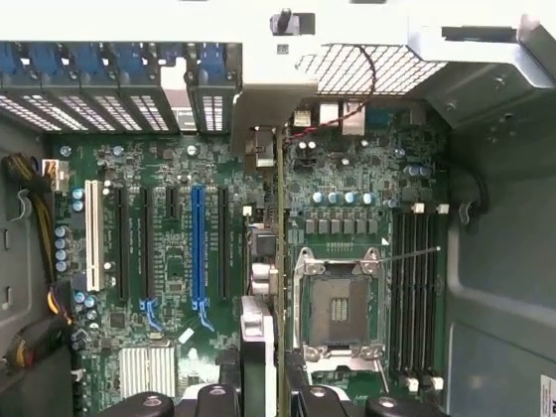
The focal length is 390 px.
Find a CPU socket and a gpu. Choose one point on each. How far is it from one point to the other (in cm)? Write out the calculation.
CPU socket: pixel (338, 310), depth ~ 32.3 cm
Gpu: pixel (259, 342), depth ~ 13.3 cm
Gap in the image plane ~ 7.9 cm
Depth gap = 32.3 - 13.3 = 19.0 cm
Total distance = sqrt(gap in the image plane**2 + depth gap**2) = sqrt(7.9**2 + 19.0**2) = 20.6 cm
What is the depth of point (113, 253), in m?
0.31
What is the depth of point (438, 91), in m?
0.25
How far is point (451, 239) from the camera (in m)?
0.32
